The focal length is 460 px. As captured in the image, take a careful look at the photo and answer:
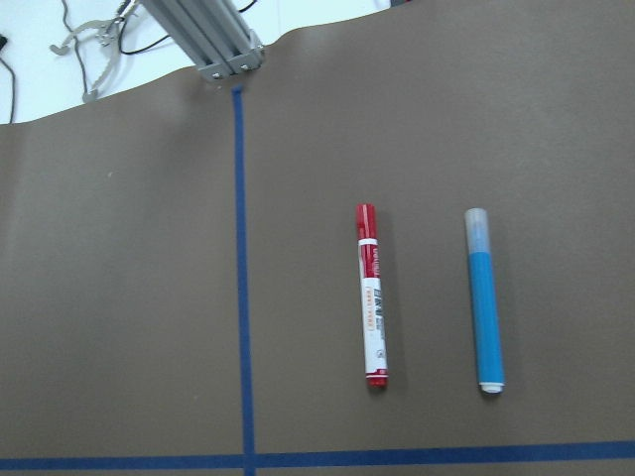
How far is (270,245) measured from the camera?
41.3cm

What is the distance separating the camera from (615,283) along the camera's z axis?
0.313 m

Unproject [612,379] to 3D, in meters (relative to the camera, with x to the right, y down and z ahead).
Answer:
(0.191, 0.093, 0.296)

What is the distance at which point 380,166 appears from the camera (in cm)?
40.1

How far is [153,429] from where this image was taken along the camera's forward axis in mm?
394

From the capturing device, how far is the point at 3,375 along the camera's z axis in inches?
18.53

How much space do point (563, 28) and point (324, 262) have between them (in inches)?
11.10

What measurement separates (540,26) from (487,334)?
10.62 inches

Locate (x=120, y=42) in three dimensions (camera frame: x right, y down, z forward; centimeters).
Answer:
(-31.8, -31.3, 73.6)

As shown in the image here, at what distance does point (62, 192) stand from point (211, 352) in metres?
0.284

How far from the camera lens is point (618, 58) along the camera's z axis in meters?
0.361

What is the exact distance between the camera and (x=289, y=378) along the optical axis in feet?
1.207

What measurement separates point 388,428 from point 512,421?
0.085 meters

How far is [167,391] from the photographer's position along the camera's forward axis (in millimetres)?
401

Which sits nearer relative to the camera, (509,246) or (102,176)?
(509,246)

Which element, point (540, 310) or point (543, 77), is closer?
point (540, 310)

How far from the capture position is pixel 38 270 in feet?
1.644

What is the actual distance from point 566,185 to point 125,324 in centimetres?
40.2

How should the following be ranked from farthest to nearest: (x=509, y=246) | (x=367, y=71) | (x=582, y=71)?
(x=367, y=71), (x=582, y=71), (x=509, y=246)

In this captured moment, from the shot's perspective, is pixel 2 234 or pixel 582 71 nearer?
pixel 582 71

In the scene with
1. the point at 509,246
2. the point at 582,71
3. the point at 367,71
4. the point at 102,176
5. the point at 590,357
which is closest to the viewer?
the point at 590,357

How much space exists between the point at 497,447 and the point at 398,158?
0.234m

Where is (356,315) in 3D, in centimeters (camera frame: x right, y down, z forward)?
(3.1, 6.4, 36.6)
